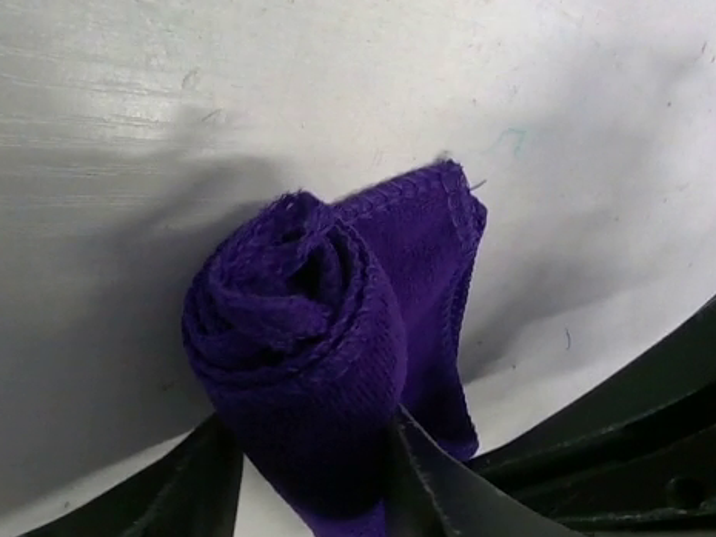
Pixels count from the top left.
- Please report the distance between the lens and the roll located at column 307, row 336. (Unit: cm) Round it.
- Approx. 11 cm.
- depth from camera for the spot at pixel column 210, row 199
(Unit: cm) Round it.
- Approx. 12 cm.
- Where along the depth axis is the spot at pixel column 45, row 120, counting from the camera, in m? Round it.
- Approx. 0.09 m.
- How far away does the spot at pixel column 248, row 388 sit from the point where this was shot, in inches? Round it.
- Approx. 4 in.
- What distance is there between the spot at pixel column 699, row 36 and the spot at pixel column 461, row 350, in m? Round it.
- Approx. 0.14 m.
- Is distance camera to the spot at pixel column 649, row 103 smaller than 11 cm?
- Nope.
